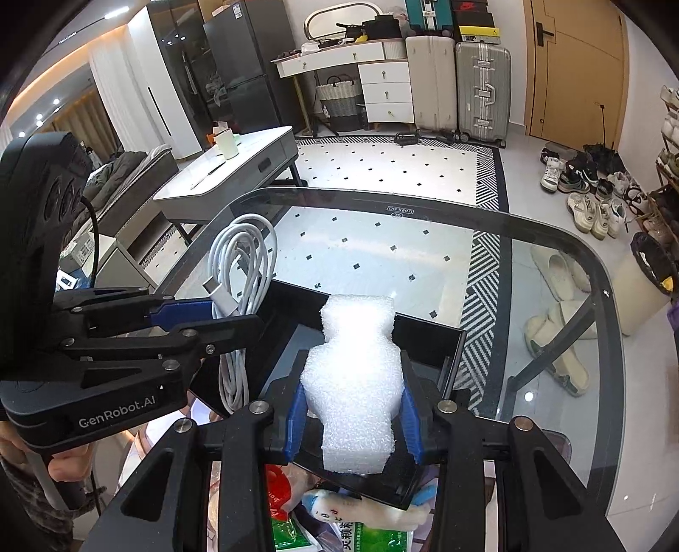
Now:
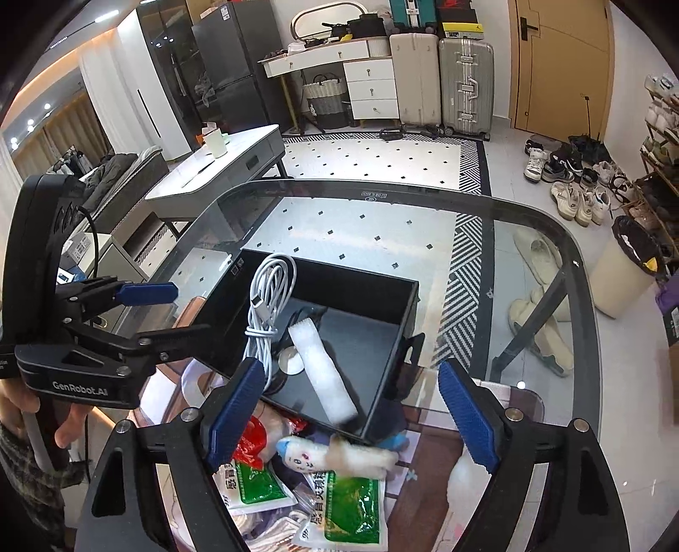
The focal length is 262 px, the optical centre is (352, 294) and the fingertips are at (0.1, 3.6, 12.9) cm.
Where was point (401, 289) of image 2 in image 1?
[446, 338]
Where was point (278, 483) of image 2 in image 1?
[302, 532]
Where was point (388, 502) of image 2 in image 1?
[415, 546]
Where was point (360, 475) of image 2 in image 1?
[394, 527]
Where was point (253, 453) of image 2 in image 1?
[277, 506]
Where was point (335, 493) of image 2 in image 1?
[362, 541]
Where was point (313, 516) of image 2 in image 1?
out of view
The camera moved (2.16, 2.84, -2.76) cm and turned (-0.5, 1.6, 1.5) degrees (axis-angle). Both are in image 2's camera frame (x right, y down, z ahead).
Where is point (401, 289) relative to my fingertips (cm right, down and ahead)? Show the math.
Same point in image 1: (446, 338)
Lens distortion: small
Without the rotation = (446, 338) rotated by (0.5, -1.6, -1.5) degrees = (439, 333)
Parallax in y = 333 − 289 = 44 px
Pixels from centre = 333 − 294 = 39 px
Depth = (focal length × move down − pixels from centre × move ahead) / parallax = (262 × 2.84 − 39 × (-2.76)) / 44 = (744.08 − (-107.64)) / 44 = 851.72 / 44 = 19.4 cm
Right of the camera = (x − centre x) × depth / focal length = (401 − 352) × 19.4 / 262 = 3.6 cm
Down from the camera = (y − centre y) × depth / focal length = (289 − 294) × 19.4 / 262 = -0.4 cm
From the fingertips = (right, down, depth) − fingertips = (3.6, -0.4, 19.4) − (0.1, 3.6, 12.9) = (3.5, -4.0, 6.5) cm
Between the fingers? no
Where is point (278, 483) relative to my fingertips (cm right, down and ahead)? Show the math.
Same point in image 1: (302, 532)
Lens distortion: too large to triangulate
Estimated depth ≈ 15.9 cm
Right of the camera ≈ -5.8 cm
Down from the camera ≈ 14.9 cm
From the fingertips = (right, down, depth) − fingertips = (-5.8, 14.9, 15.9) − (0.1, 3.6, 12.9) = (-5.9, 11.3, 3.0) cm
Between the fingers? no
